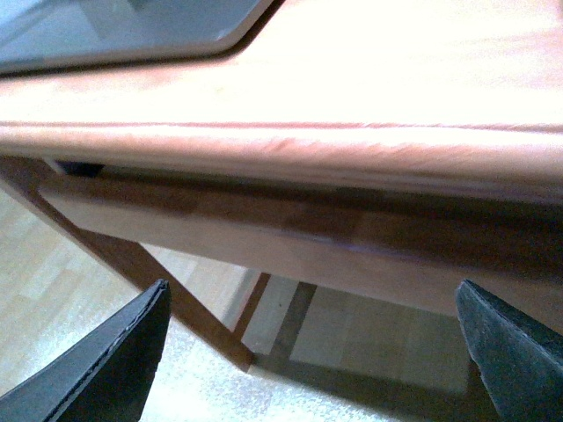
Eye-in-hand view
(1) I need the actual distance from point [59, 382] to point [464, 28], not the on-screen one. No need to be exact.
Solution: 14 centimeters.
(2) Estimate the camera's range to point [134, 149]. No need to be exact.
Solution: 14 centimeters.
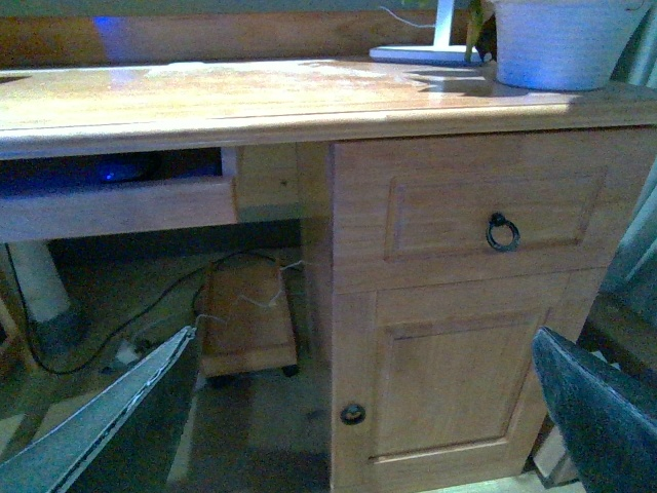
(3) I need the actual distance from point [391, 67] to point [298, 124], not the on-screen one. No need to be exact.
Solution: 40 centimeters.
(4) Estimate the camera's range to point [391, 67]. No need to be exact.
Solution: 71 centimeters.
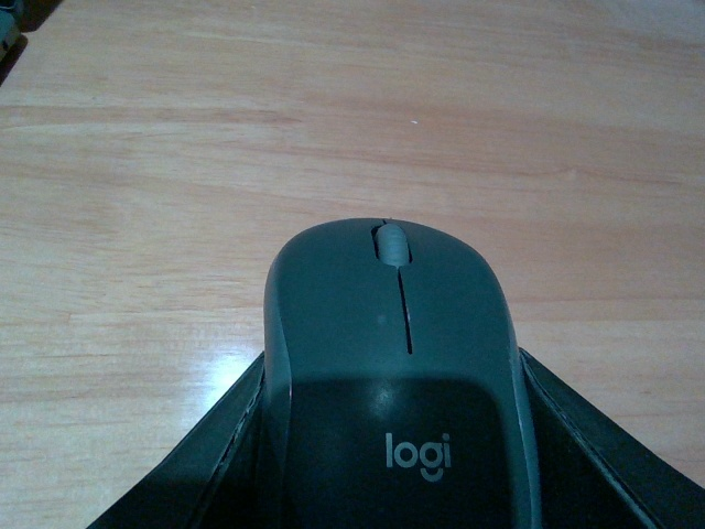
(5) I need the actual distance from point [336, 95] to point [188, 204], not the on-screen one. No need to be exact.
Solution: 9 centimeters.
(6) Estimate the camera's range to point [652, 373]. No need to be exact.
Solution: 14 centimeters.
